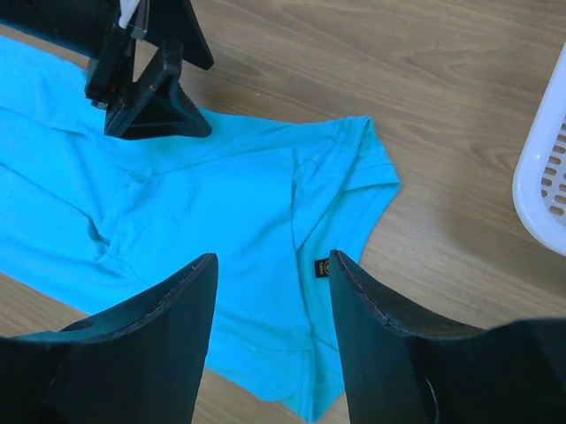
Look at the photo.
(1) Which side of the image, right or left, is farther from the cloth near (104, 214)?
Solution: right
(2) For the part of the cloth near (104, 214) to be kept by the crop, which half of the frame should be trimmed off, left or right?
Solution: right
